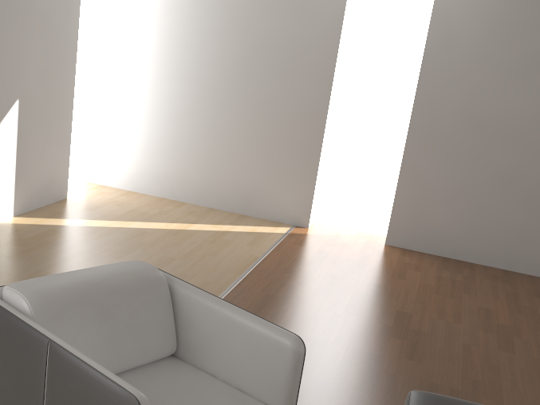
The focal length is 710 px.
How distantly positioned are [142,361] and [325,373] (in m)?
1.32

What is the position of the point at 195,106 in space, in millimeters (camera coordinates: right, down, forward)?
(-698, -890, 6579)

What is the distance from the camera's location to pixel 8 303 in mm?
2414

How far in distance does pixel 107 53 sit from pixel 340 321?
3.72m

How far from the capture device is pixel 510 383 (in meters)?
3.93

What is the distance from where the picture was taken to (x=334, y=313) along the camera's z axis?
4.55 m

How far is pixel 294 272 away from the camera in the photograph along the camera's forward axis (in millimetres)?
5237

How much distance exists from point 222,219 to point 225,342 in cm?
375

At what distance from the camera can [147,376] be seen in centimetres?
262

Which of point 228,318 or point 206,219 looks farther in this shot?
point 206,219

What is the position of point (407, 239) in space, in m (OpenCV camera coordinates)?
(1.21, 0.33, 6.31)

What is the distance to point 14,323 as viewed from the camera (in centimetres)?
229

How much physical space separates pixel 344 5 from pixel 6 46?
2774 millimetres

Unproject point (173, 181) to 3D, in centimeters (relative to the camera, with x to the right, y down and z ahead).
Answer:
(-93, -20, 678)

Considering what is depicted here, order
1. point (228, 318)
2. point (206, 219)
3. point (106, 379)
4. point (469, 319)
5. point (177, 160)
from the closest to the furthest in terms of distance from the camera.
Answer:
1. point (106, 379)
2. point (228, 318)
3. point (469, 319)
4. point (206, 219)
5. point (177, 160)

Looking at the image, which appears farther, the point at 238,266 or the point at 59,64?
the point at 59,64

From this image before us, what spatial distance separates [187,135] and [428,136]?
2.19 metres

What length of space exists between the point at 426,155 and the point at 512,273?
1.23 meters

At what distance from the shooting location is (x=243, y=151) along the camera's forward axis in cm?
654

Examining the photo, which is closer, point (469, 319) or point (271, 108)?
point (469, 319)

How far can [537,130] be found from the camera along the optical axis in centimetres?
588

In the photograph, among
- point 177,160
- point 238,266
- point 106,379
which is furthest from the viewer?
point 177,160

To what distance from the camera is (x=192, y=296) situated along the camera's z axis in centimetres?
275
